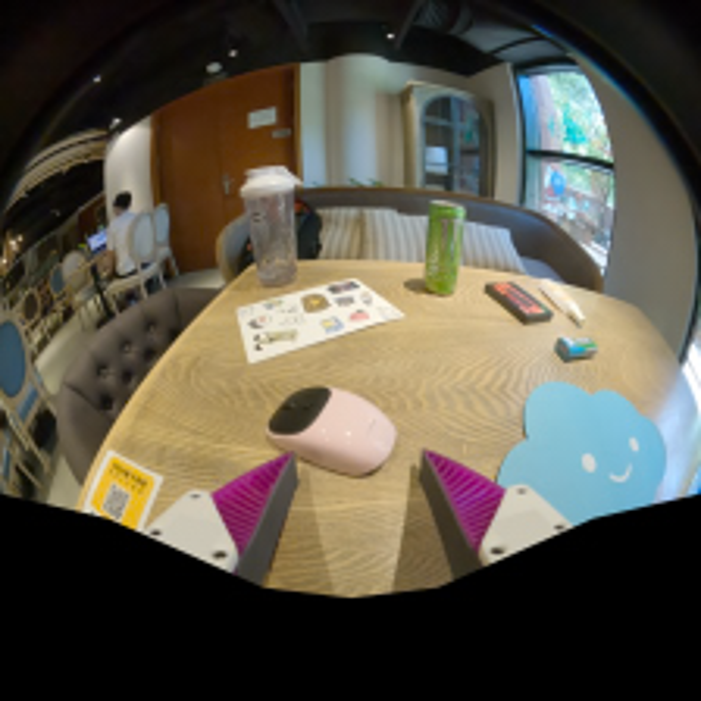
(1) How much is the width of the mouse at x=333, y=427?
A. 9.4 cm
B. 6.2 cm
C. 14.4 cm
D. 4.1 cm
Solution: B. 6.2 cm
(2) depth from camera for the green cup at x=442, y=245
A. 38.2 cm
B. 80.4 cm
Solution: A. 38.2 cm
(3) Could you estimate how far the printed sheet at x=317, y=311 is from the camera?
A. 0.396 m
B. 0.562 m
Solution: A. 0.396 m
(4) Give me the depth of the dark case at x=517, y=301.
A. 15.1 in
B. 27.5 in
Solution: A. 15.1 in
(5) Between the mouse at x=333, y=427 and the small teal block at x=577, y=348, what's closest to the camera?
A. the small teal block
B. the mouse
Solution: B. the mouse
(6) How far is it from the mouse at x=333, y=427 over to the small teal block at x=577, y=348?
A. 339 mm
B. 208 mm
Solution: A. 339 mm
